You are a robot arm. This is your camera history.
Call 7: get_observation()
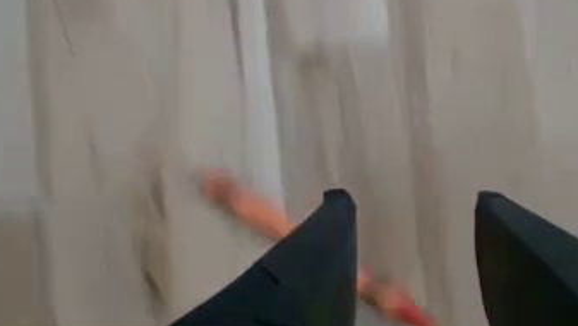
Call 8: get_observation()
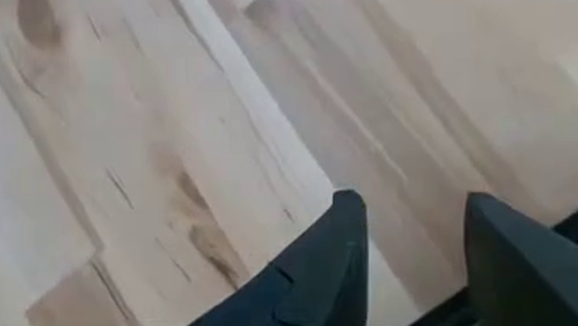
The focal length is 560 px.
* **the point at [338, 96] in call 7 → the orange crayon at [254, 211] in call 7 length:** 5 cm
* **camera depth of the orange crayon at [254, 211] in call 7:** 20 cm
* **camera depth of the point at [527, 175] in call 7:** 17 cm
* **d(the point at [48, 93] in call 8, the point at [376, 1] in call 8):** 14 cm
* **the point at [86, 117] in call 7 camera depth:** 22 cm
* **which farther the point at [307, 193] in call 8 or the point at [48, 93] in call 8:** the point at [48, 93] in call 8
